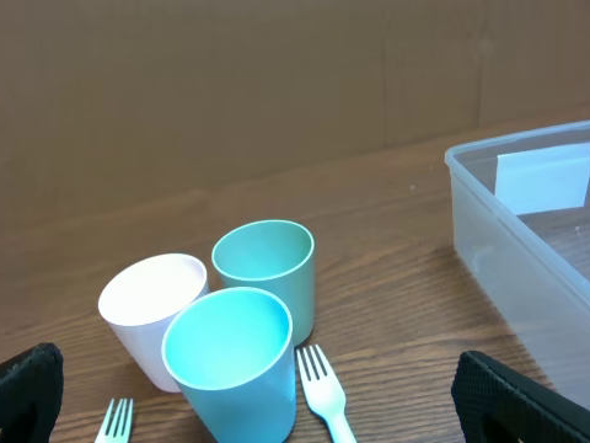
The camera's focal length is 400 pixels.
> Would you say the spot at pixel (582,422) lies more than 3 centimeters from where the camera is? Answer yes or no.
yes
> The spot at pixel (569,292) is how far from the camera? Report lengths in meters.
0.223 meters
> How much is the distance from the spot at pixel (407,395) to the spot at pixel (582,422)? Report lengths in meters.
0.221 meters
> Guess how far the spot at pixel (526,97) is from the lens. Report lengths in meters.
0.632 meters
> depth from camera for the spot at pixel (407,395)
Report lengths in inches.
10.6 inches
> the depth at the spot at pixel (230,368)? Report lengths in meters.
0.271 meters
